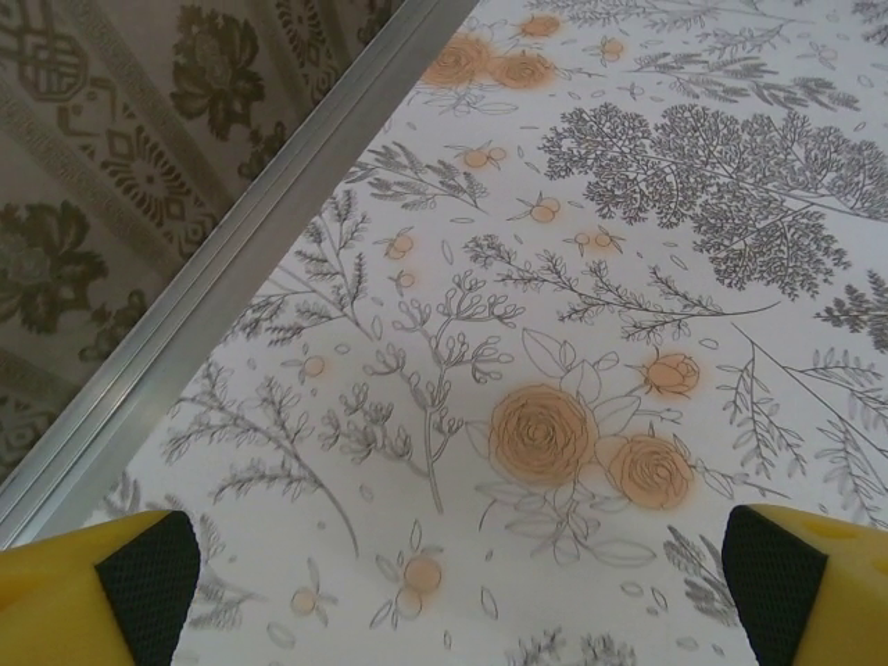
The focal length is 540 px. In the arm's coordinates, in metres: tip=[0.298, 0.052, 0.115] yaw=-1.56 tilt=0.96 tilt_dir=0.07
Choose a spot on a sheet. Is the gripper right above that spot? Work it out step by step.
Sheet: pixel (577, 322)
Going straight down, the gripper lands at: (485, 580)
Offset right in the image ~ 0.042 m
Offset up in the image ~ 0.097 m
Image right, in the arm's axes = (cos(yaw), sin(yaw)) = (cos(-1.56), sin(-1.56)) = (0.011, -1.000)
Image up, in the arm's axes = (-sin(yaw), cos(yaw)) = (1.000, 0.011)
Move = offset right * image right + offset up * image up = 0.042 * (0.011, -1.000) + 0.097 * (1.000, 0.011) = (0.097, -0.041) m
Target = tip + move = (0.298, 0.052) + (0.097, -0.041) = (0.395, 0.011) m
Distance to move = sqrt(0.097**2 + (-0.041)**2) = 0.105 m
Lined up (within 0.02 m)? 0.105 >= 0.02, so no
